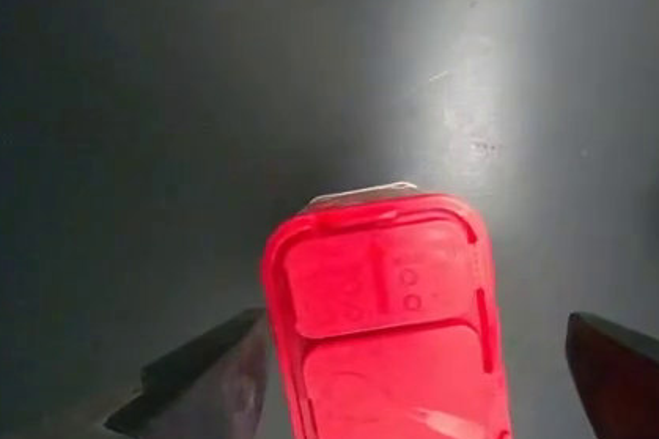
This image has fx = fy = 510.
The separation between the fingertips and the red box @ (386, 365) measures 1.2 cm.
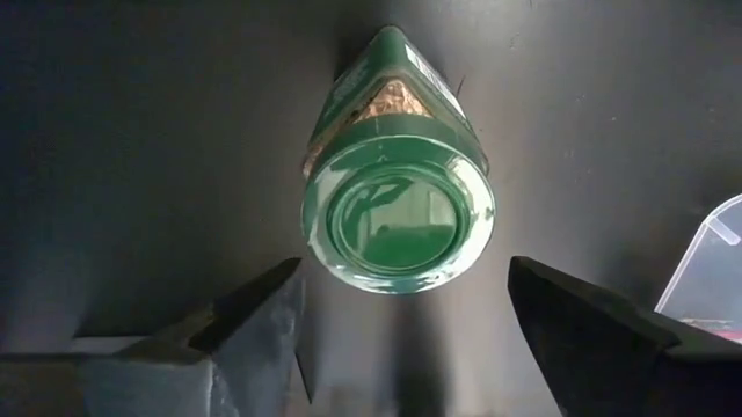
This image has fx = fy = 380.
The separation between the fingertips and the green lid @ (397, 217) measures 2.8 cm.
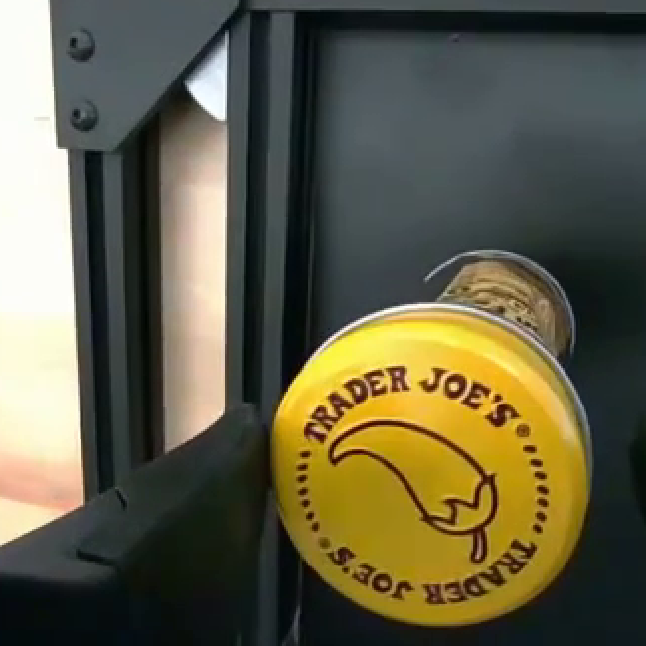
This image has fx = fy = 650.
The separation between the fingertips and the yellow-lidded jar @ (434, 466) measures 2.0 cm.
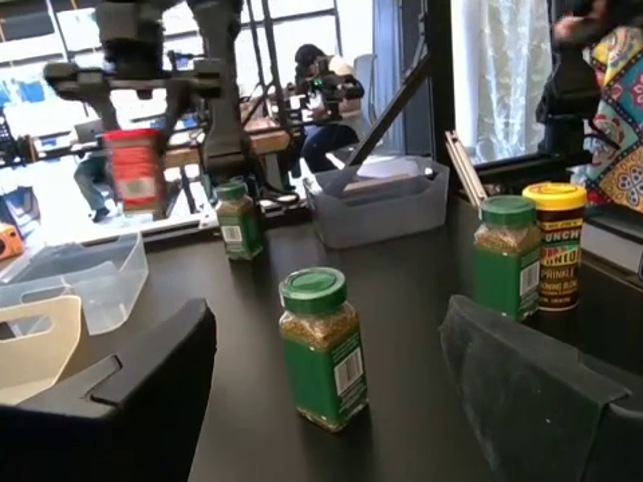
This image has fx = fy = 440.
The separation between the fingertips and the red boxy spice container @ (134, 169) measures 35.7 cm.
